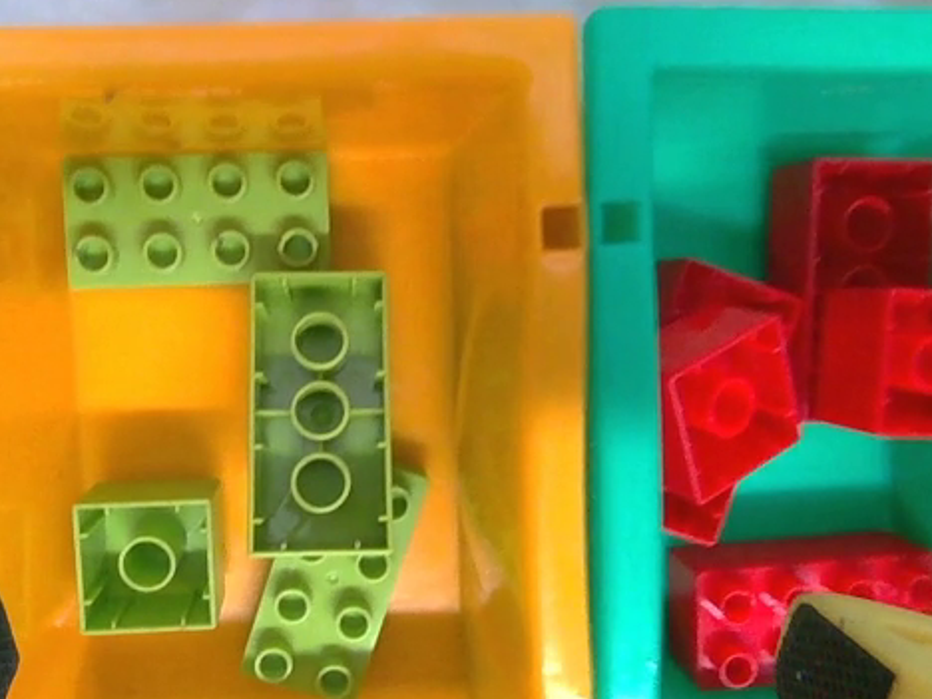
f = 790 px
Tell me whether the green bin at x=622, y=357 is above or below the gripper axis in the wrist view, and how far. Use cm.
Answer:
1.2 cm up
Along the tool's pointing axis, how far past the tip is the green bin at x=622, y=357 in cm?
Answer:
Around 4.7 cm
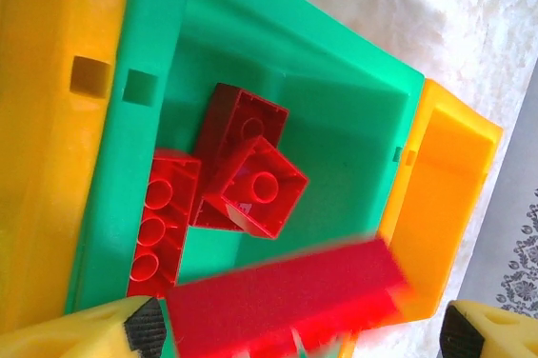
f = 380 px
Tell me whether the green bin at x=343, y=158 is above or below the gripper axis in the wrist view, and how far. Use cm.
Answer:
0.6 cm up
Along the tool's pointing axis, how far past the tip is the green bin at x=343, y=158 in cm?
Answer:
Around 8.9 cm
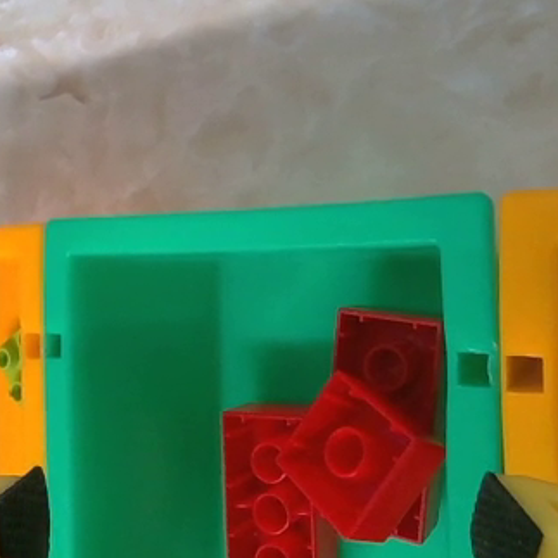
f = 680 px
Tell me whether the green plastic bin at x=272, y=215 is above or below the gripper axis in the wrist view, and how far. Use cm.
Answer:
1.2 cm up
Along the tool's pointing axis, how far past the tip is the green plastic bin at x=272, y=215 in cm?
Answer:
Around 7.6 cm
